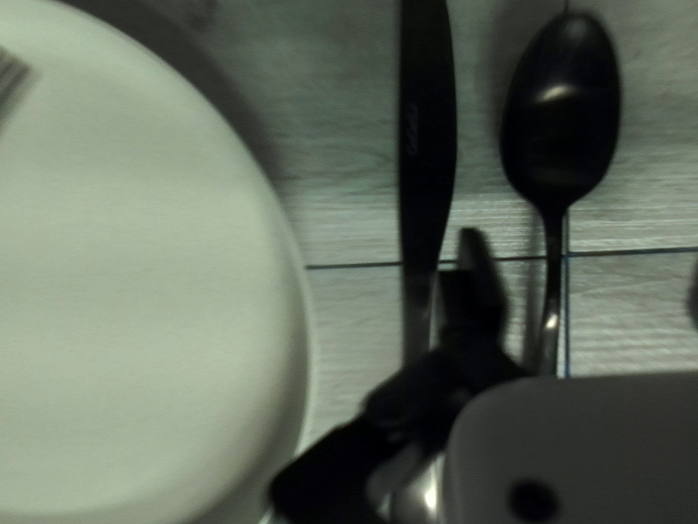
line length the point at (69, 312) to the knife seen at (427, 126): 0.165 meters.
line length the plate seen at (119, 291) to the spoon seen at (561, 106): 0.184 meters.
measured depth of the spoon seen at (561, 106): 0.169 meters.
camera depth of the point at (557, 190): 0.180 meters.
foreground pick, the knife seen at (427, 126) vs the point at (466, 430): The point at (466, 430).
